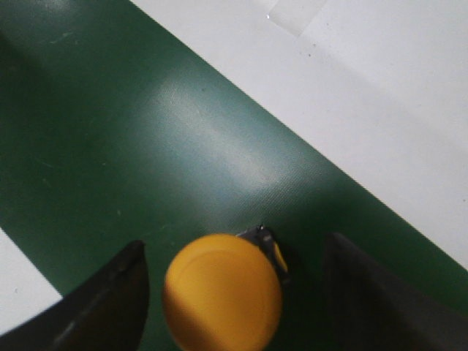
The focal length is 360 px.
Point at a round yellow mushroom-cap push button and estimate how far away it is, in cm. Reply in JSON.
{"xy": [221, 295], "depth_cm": 10.3}
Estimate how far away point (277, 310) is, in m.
0.105
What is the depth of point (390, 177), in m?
0.248
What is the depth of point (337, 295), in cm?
10.2
